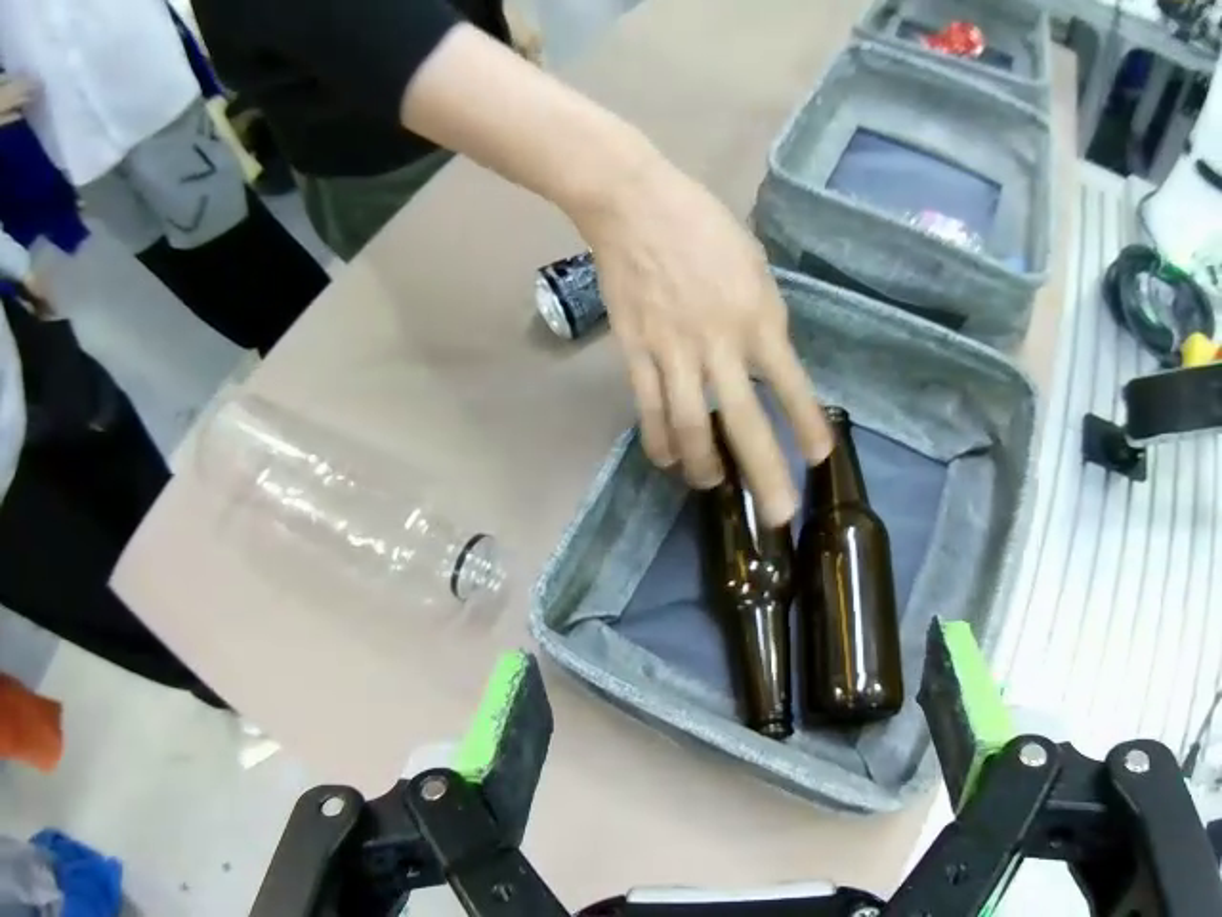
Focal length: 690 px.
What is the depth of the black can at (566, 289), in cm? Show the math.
Real span ≈ 6.1 cm
Endpoints: (559, 260), (578, 340)
Span in pixels = sqrt((578 - 559)^2 + (340 - 260)^2) = 82 px
Distance from the camera = focal length * real span / span in pixels = 690 * 6.1 / 82 = 51.3 cm
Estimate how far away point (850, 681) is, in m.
0.34
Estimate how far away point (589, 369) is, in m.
0.51
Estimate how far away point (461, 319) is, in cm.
54.4
